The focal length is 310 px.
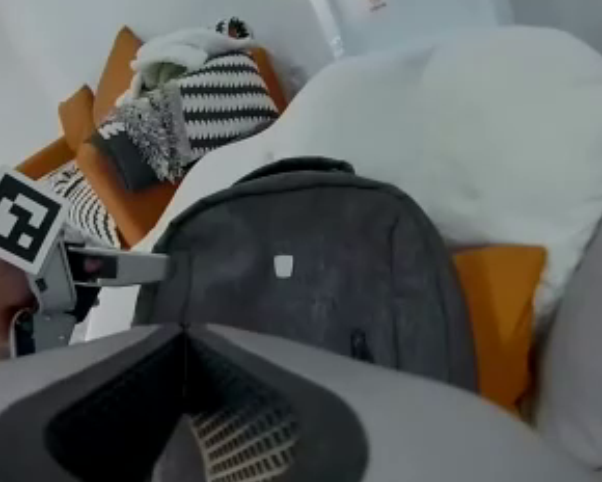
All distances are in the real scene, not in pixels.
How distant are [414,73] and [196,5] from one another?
0.86 meters

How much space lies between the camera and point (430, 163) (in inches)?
13.66

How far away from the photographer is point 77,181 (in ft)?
3.07

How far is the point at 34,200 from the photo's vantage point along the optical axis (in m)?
0.17

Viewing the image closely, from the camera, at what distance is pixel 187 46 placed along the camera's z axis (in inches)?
25.84

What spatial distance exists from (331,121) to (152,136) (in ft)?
1.18

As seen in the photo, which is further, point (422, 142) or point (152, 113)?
point (152, 113)

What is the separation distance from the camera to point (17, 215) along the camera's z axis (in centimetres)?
16.2

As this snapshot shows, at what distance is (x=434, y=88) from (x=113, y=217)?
623mm

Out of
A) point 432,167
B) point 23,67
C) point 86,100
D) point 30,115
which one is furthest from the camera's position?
point 30,115

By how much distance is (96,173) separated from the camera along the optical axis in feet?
1.69

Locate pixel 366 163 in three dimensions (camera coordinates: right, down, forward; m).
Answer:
(0.082, -0.091, 0.387)

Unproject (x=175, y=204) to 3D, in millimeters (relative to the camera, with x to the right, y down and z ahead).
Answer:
(-205, -56, 493)

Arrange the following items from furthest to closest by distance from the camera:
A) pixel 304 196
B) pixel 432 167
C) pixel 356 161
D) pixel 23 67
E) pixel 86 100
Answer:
pixel 23 67 > pixel 86 100 > pixel 356 161 > pixel 432 167 > pixel 304 196

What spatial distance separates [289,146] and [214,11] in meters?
0.72

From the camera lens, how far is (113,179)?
0.53 m

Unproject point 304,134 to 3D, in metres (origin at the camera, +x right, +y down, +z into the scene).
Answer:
(0.009, -0.147, 0.433)

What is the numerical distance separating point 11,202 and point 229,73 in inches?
26.55

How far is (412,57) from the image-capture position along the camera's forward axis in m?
0.35

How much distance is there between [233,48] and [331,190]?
669mm

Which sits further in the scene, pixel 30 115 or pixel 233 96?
pixel 30 115

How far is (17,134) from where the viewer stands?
1.73 m

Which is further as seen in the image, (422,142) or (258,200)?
(422,142)
